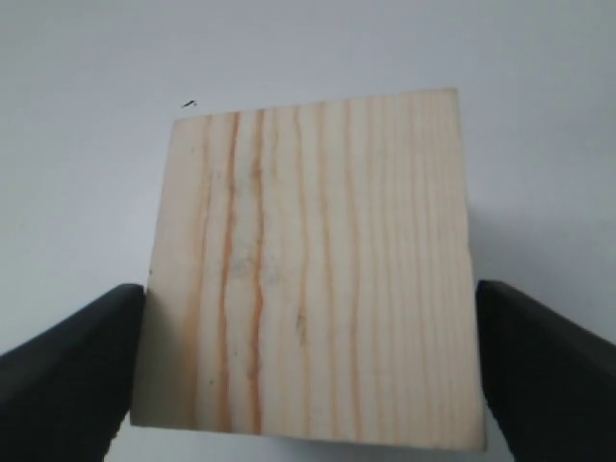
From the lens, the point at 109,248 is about 9 inches away.
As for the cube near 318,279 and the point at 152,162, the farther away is the point at 152,162.
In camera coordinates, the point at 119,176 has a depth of 9 inches.
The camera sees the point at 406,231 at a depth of 4 inches.
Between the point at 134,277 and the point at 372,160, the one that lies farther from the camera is the point at 134,277.
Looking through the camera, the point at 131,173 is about 9 inches away.
